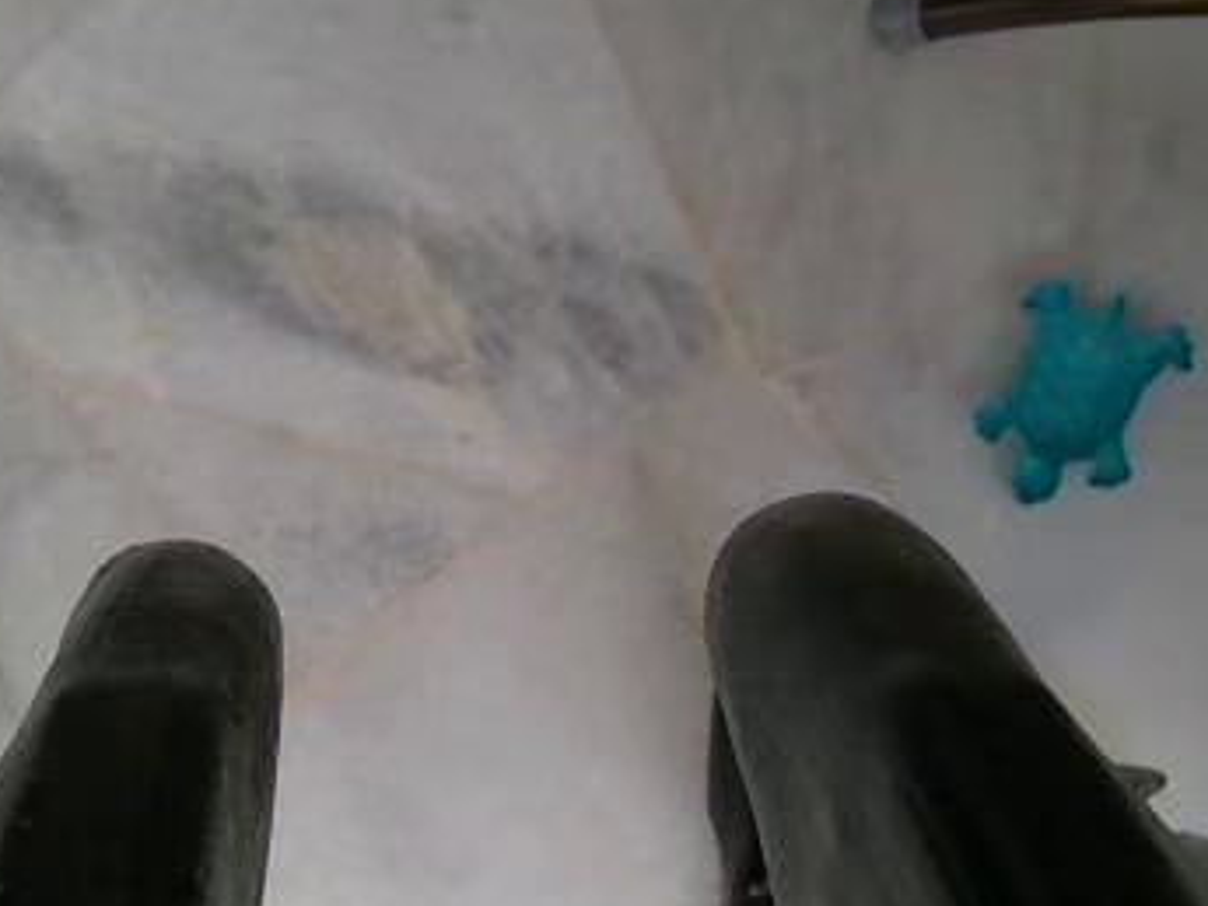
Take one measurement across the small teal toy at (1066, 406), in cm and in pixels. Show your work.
True span ≈ 9.8 cm
Opposite edges: (1016, 499), (1126, 300)
Span in the image = √((1126 - 1016)² + (499 - 300)²) = 227 px
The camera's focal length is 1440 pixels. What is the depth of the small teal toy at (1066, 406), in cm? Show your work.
Distance from the camera = focal length · true span / span in the image = 1440 · 9.8 / 227 = 62.2 cm
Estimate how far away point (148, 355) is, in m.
0.705
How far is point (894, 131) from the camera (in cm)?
64.2
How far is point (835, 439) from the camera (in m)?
0.646
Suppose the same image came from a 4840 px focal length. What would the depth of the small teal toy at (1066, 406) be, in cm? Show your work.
Distance from the camera = focal length · true span / span in the image = 4840 · 9.8 / 227 = 209.0 cm
